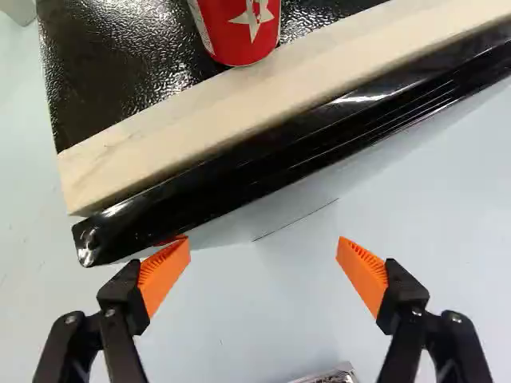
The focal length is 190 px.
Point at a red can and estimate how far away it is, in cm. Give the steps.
Position in the image: (238, 29)
Edges: (200, 33), (279, 33)
Apparent span = 279 - 200 = 79 px
Physical span ~ 5.3 cm
Distance from the camera = focal length * physical span / apparent span = 190 * 5.3 / 79 = 12.7 cm
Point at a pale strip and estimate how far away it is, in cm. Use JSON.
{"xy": [242, 101], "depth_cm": 13.5}
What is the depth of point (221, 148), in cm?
13.4
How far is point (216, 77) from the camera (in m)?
0.142
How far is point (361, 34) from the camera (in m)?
0.140
